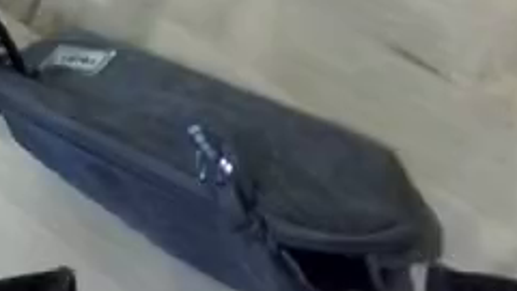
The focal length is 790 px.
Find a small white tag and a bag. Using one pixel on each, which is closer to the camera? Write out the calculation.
Small white tag: at (70, 57), depth ~ 38.6 cm
Bag: at (257, 188), depth ~ 30.7 cm
Comparison: 30.7 < 38.6
Closer: bag
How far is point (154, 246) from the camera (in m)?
0.424
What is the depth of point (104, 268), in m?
0.436
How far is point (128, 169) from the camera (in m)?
0.326
